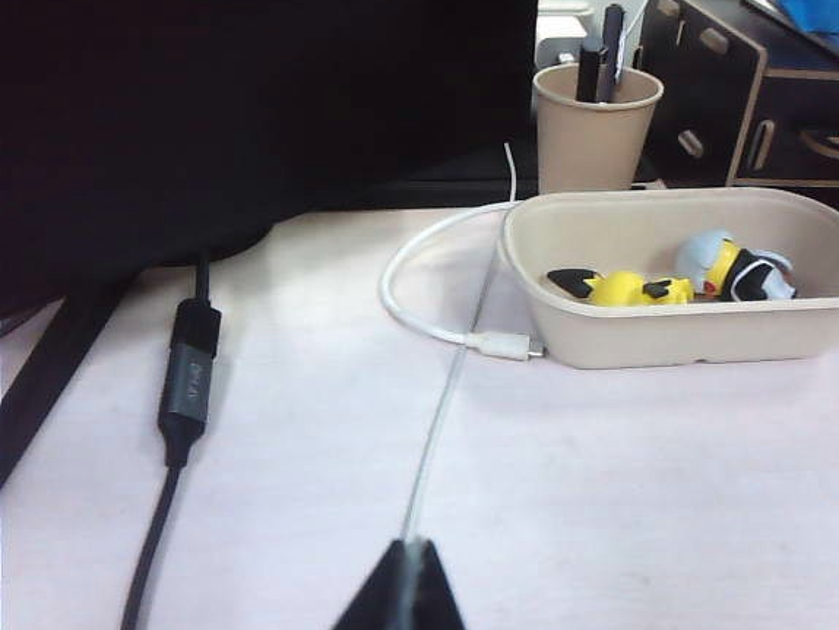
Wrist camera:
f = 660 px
I need to move sideways to line up with the box at (605, 233), and the move is 0.079 m right.
Looking down the gripper's axis, the fingertips are behind the box at (605, 233) by 0.291 m.
